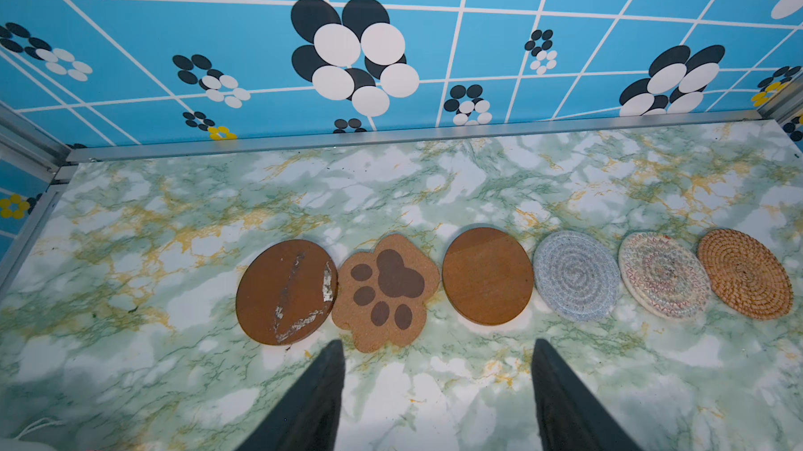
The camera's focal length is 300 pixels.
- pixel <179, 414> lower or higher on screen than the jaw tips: lower
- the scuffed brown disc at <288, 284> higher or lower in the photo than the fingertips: higher
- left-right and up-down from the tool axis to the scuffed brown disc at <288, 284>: 6.6 in to the left and 6.6 in down
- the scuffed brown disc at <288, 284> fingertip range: 12.3 in
